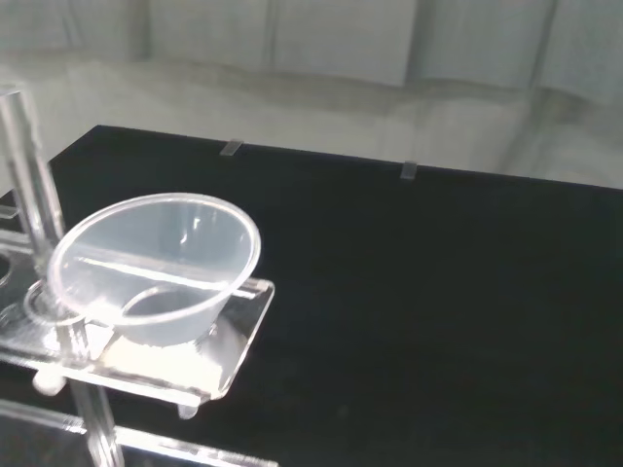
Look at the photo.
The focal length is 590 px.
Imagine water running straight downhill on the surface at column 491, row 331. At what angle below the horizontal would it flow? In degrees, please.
0°
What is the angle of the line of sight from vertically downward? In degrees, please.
55°
